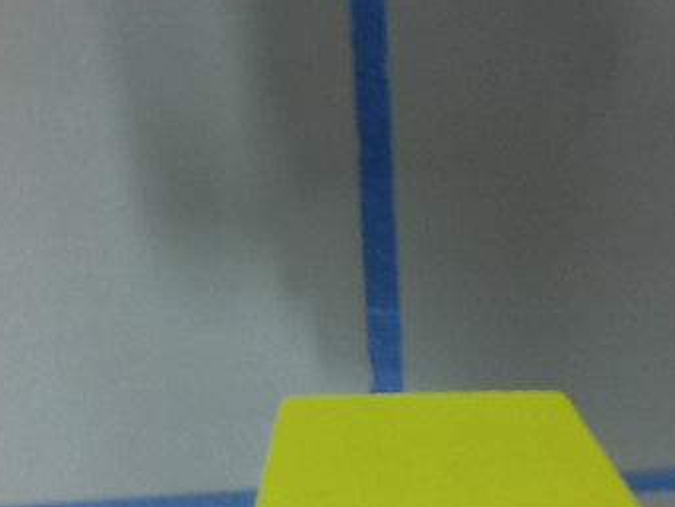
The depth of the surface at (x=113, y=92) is 25.9 cm.
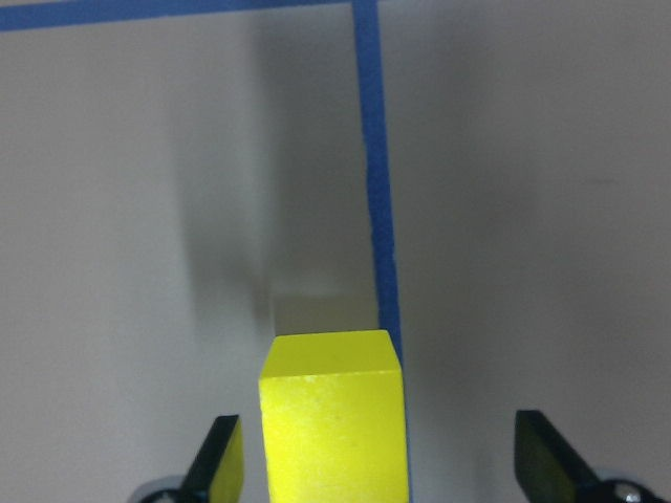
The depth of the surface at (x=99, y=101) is 20.3 cm.
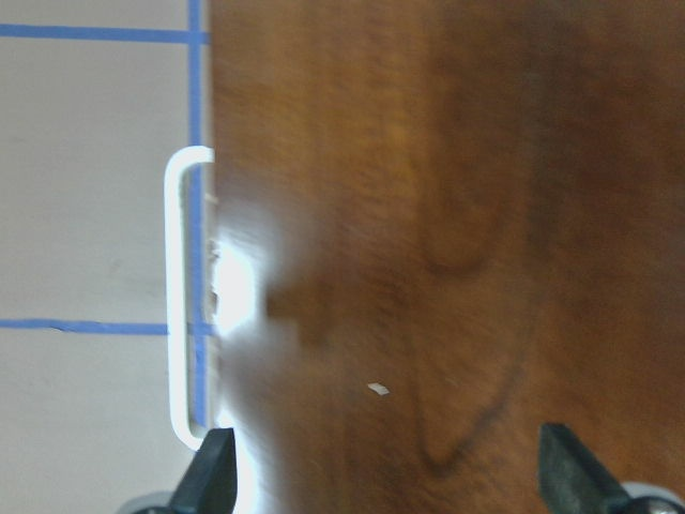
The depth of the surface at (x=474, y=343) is 22.0 cm.
